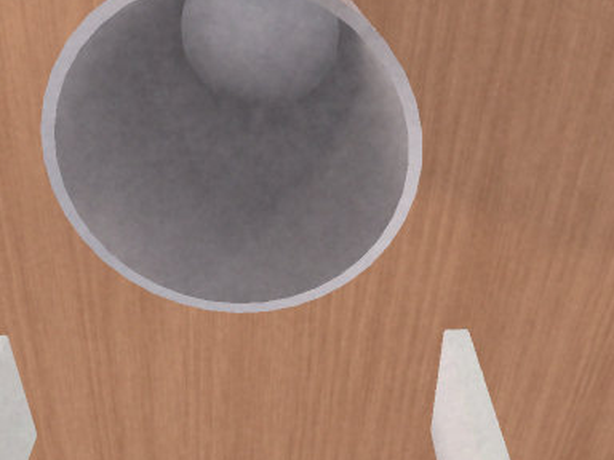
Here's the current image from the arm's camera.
Which sits further from the lens, pixel 414,363 or the cup at 232,131?
Answer:
Pixel 414,363.
Which sits further from the lens, pixel 306,281 or pixel 352,111?
Answer:
Pixel 352,111.
Which sits further from the lens, pixel 413,249 or pixel 274,173?
Answer:
Pixel 413,249.
Which sits further from the lens, pixel 408,157 or pixel 410,296?
Answer:
Pixel 410,296.
dist the cup at 232,131 to pixel 306,281?
Answer:
8.3 centimeters.
I'm wondering how far pixel 413,249 is from pixel 352,111.
Answer:
9.7 centimeters.
